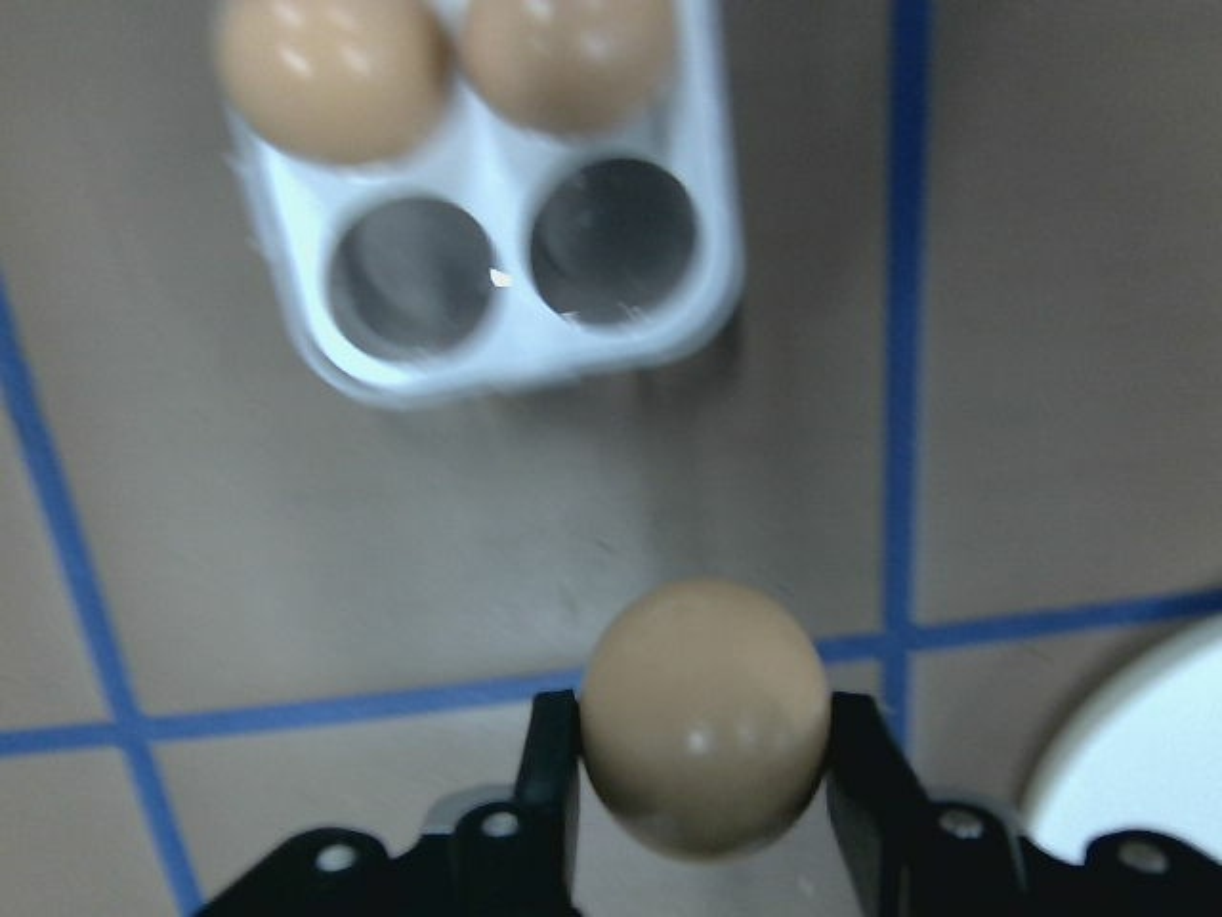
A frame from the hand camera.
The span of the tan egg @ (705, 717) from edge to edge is 39 mm.
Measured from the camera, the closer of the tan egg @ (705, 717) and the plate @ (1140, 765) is the tan egg.
